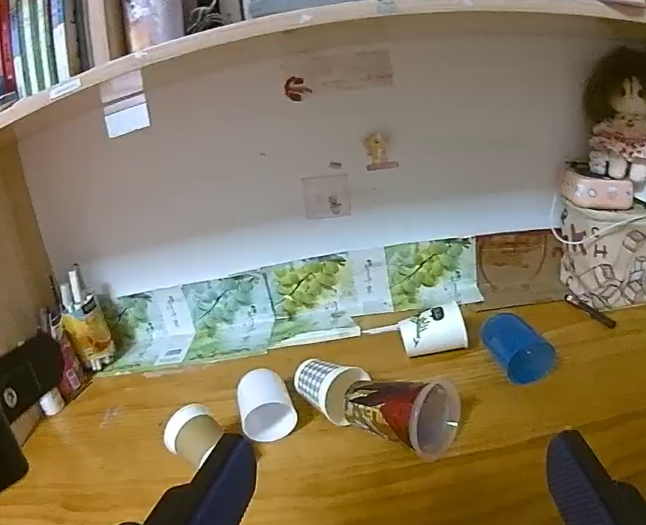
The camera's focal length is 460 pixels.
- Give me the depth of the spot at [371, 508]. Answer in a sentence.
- Looking through the camera, the spot at [371, 508] is about 40.6cm away.
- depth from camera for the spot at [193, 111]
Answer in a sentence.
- Seen from the camera, the spot at [193, 111] lies at a depth of 69.3cm.
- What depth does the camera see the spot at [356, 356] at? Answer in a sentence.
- The depth of the spot at [356, 356] is 66.5cm.
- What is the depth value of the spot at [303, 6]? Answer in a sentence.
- The depth of the spot at [303, 6] is 40.9cm.
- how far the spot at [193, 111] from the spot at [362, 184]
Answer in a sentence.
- In the real scene, the spot at [193, 111] and the spot at [362, 184] are separated by 29.9cm, point to point.
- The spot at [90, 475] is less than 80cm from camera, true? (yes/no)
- yes
